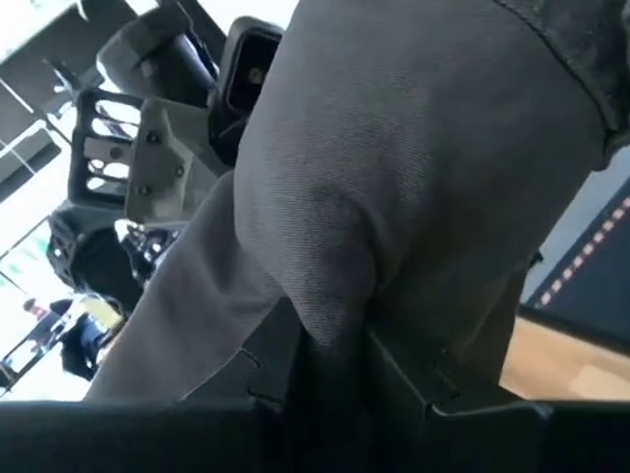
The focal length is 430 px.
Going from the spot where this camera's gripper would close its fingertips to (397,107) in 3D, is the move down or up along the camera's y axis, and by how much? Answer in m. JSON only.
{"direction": "up", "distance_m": 0.048}

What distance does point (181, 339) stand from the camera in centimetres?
11.7

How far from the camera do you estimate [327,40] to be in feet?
0.323

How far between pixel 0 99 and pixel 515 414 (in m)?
4.391

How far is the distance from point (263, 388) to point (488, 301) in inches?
2.71

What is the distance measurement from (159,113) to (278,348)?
162mm

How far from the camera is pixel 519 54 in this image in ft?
0.309

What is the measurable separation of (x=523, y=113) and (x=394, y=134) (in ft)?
0.095

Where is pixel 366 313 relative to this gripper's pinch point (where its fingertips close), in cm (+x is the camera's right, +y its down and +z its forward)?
(0.8, -0.4, -1.7)

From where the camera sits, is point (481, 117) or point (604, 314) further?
point (604, 314)

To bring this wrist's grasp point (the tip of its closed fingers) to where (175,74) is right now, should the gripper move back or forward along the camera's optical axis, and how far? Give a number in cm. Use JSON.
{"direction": "forward", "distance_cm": 15.9}

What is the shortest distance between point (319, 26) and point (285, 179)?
37 millimetres

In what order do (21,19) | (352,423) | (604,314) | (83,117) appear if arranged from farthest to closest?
(21,19) > (604,314) > (83,117) > (352,423)

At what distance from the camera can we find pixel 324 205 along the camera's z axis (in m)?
0.092

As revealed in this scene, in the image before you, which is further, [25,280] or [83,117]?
[25,280]

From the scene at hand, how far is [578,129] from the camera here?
0.101 meters

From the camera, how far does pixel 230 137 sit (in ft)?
0.662

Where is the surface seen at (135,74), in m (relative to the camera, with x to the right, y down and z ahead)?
(-0.114, -0.103, 0.261)

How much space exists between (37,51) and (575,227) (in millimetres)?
4055

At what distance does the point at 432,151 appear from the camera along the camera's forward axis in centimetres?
9.3

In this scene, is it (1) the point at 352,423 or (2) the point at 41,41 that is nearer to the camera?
(1) the point at 352,423

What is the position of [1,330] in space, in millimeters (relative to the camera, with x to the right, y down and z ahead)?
(-2716, 814, 3470)

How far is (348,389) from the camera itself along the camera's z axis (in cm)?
8.6

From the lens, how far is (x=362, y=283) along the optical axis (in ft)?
0.299

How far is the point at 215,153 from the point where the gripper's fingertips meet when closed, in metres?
0.117

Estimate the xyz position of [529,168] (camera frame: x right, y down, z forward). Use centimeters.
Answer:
(4.9, -1.5, 10.0)

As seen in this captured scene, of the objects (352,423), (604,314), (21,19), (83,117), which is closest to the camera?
(352,423)
